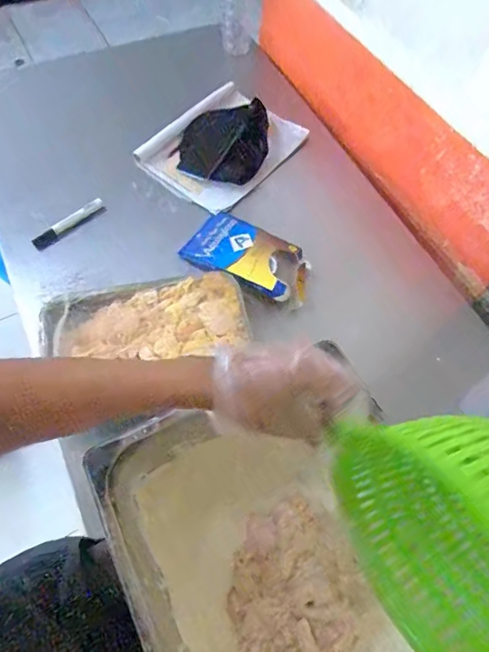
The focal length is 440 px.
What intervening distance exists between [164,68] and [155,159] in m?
0.263

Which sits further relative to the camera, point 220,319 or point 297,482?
point 220,319

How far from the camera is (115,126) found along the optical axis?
100.8 centimetres

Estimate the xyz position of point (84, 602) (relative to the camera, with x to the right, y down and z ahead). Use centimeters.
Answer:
(-13.8, 23.7, 37.7)

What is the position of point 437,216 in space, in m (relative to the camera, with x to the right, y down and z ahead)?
(0.397, -0.225, 0.903)

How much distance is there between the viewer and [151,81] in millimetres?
1011

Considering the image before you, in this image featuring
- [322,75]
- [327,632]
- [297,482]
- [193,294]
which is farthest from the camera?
[322,75]

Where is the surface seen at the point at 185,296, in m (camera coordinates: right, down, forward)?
(-0.092, -0.047, 0.689)

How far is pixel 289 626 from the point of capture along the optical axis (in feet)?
1.636

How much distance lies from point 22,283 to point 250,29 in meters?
0.875

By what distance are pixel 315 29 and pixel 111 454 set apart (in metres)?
0.867

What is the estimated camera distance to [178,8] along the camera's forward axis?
0.883 meters

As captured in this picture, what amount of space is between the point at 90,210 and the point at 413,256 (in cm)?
66.9

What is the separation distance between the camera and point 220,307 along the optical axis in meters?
0.687

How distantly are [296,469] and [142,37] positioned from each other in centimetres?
84.3

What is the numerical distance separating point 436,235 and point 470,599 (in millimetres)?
717

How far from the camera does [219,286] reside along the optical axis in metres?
0.699

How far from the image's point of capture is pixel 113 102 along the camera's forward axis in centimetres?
97.8

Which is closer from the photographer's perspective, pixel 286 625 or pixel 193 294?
pixel 286 625

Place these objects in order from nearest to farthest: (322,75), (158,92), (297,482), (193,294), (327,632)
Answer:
(327,632) → (297,482) → (193,294) → (322,75) → (158,92)

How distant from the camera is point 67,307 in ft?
2.189

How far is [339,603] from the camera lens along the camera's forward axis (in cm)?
51.1

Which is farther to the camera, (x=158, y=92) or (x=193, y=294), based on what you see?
(x=158, y=92)
